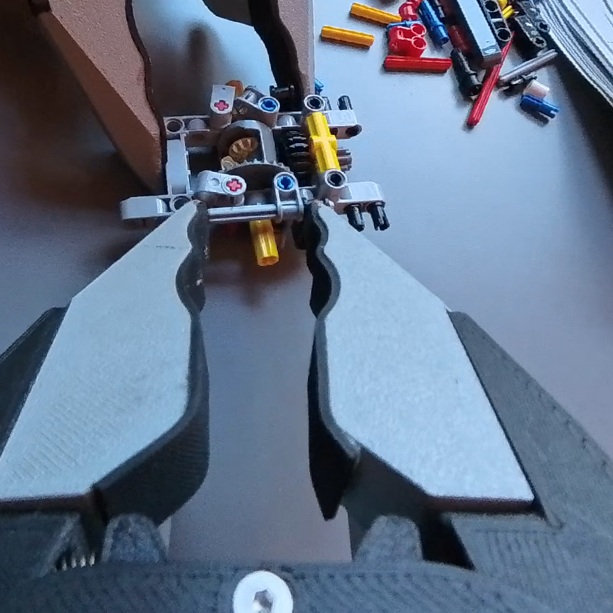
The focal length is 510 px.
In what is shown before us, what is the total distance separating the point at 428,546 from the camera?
2.78 inches

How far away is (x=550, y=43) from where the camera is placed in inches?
9.71

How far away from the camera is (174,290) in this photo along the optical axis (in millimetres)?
97

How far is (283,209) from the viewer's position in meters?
0.151

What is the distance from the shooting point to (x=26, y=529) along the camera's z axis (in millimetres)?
60

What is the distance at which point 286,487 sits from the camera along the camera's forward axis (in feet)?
0.508

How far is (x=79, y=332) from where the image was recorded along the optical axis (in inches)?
3.38

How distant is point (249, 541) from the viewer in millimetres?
148

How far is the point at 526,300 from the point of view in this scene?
198 millimetres
